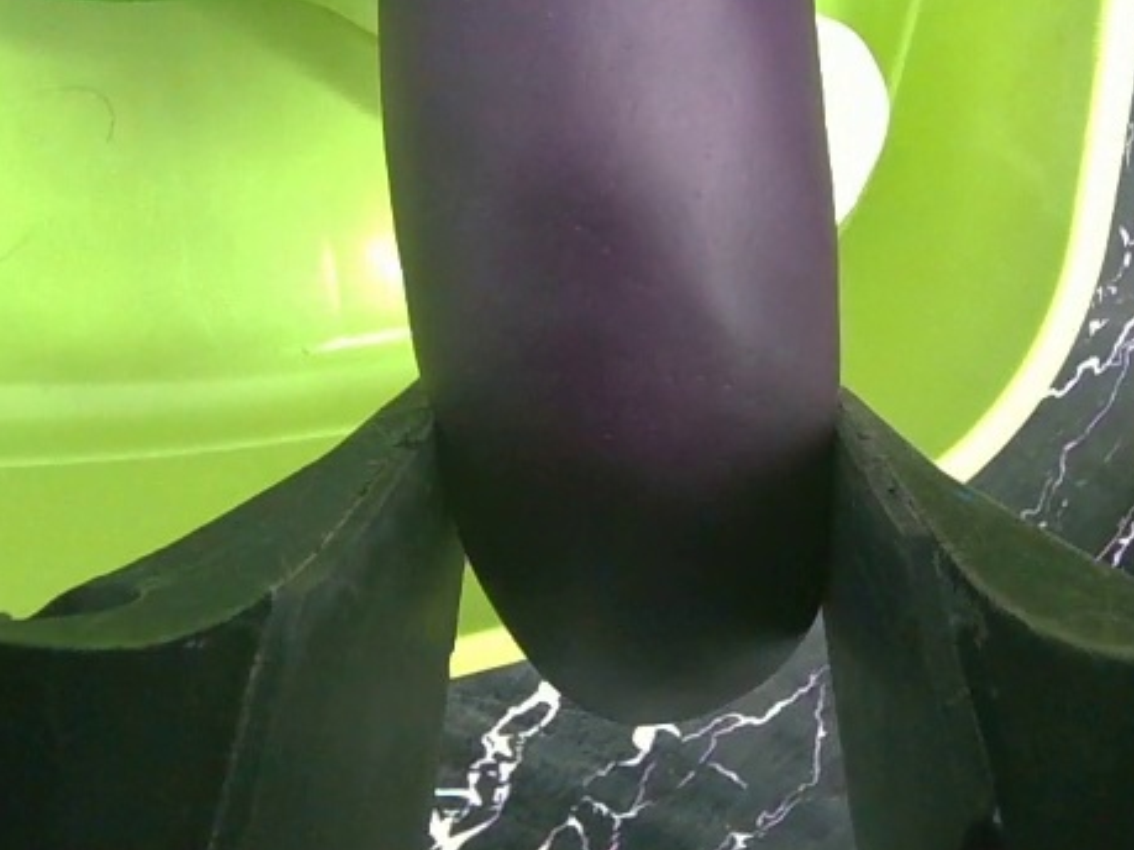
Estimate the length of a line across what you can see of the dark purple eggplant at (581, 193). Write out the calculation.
True size ≈ 4.7 cm
Endpoints: (396, 210), (829, 172)
Size in pixels = √((829 − 396)² + (210 − 172)²) = 435 px
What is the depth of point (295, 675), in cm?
7.0
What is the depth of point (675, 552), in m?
0.11
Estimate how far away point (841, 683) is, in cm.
11.6
